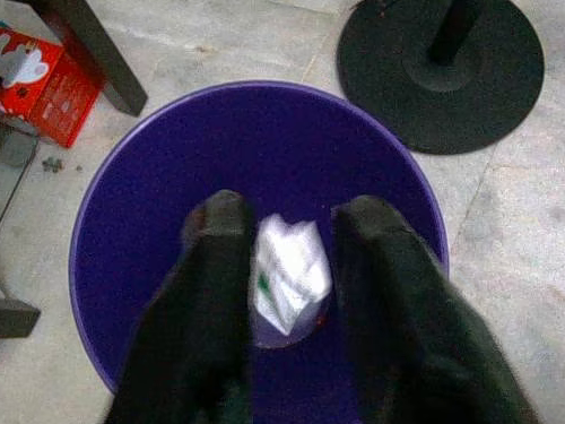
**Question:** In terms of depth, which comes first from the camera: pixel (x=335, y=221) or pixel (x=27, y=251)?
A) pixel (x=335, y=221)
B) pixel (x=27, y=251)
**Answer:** A

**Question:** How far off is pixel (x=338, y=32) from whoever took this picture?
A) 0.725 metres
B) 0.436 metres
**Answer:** A

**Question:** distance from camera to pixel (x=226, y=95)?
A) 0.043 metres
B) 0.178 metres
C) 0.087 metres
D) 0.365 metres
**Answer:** D

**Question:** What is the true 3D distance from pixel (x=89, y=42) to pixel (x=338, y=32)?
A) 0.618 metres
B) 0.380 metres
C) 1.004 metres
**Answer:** B

